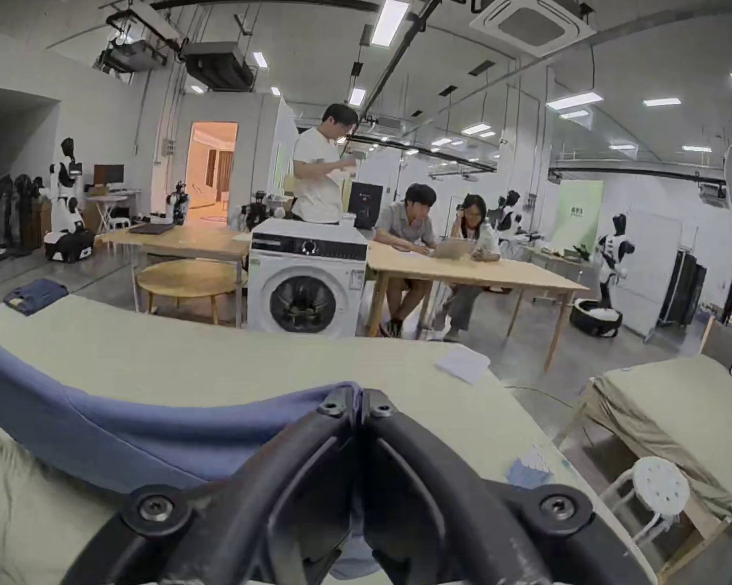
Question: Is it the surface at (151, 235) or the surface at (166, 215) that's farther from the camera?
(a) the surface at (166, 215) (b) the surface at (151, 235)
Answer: (a) the surface at (166, 215)

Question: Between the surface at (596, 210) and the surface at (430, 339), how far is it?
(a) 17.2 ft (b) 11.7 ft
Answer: (b) 11.7 ft

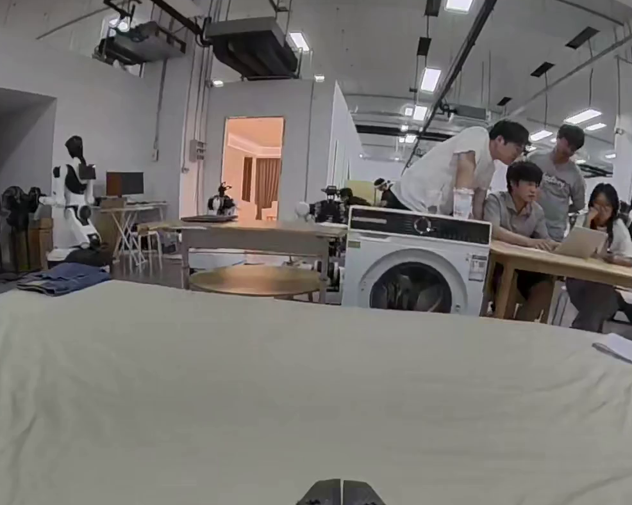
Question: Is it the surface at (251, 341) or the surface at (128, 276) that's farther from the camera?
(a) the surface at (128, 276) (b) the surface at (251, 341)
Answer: (a) the surface at (128, 276)

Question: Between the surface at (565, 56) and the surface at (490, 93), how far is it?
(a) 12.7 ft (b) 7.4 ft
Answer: (b) 7.4 ft

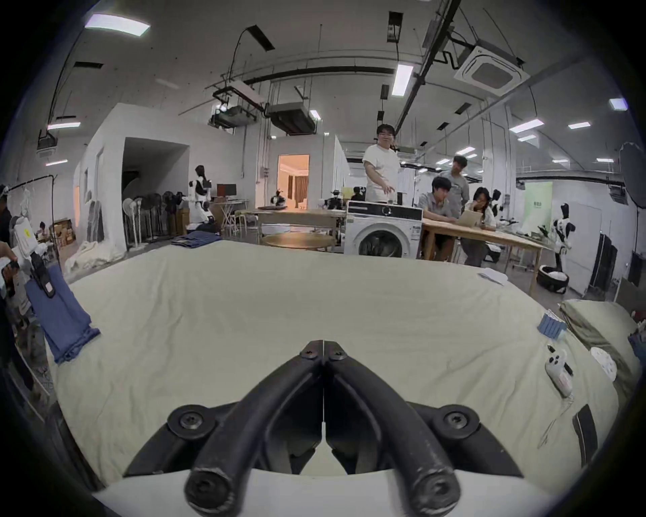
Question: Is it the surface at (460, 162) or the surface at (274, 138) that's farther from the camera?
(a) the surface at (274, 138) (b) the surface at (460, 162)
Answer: (a) the surface at (274, 138)

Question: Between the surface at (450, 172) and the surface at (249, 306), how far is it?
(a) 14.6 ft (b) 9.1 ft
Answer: (b) 9.1 ft

